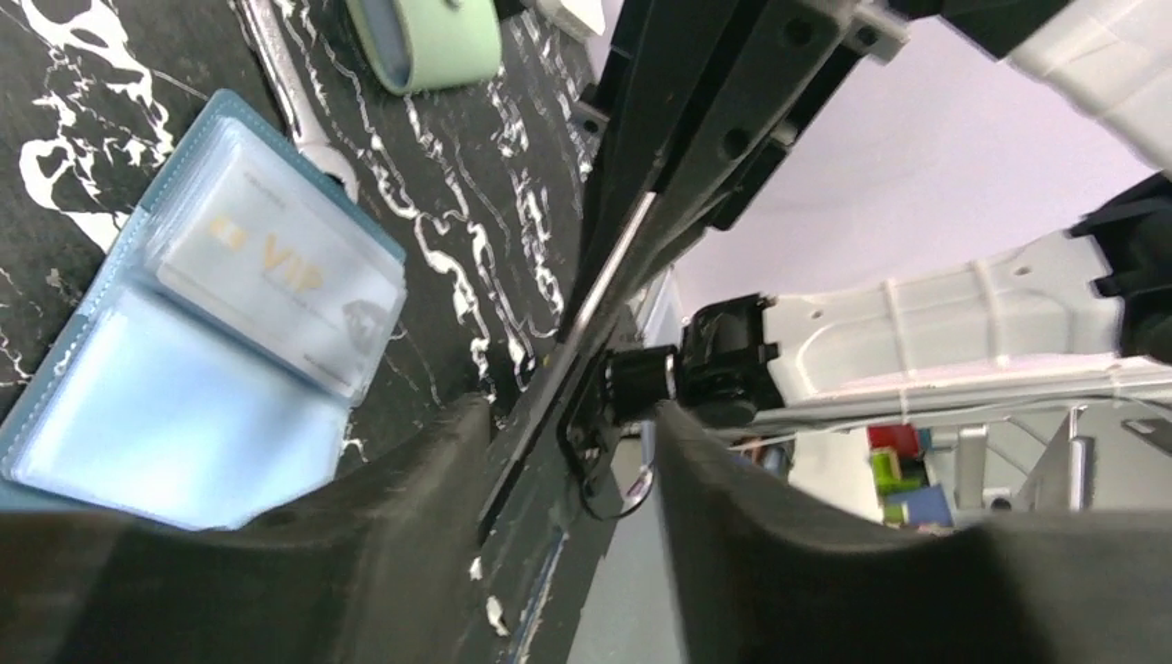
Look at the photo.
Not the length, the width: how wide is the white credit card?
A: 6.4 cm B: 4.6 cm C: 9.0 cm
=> C: 9.0 cm
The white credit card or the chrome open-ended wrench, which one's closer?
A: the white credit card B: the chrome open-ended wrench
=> A: the white credit card
